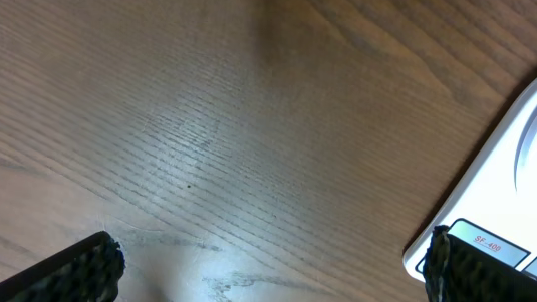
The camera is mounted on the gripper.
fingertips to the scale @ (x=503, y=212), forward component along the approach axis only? around 0.113 m
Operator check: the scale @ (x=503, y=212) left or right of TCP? right
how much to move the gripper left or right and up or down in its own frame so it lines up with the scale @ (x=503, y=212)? 0.163 m right, 0.076 m down
